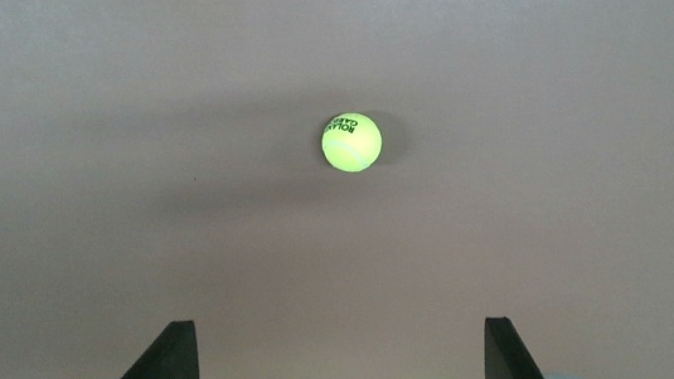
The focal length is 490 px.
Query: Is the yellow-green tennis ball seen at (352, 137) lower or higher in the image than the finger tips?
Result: Higher.
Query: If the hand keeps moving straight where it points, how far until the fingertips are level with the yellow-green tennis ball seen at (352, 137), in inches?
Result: 14.9 inches.
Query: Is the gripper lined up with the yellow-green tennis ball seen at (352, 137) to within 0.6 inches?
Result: No.
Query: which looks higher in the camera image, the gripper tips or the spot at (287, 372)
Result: The gripper tips.
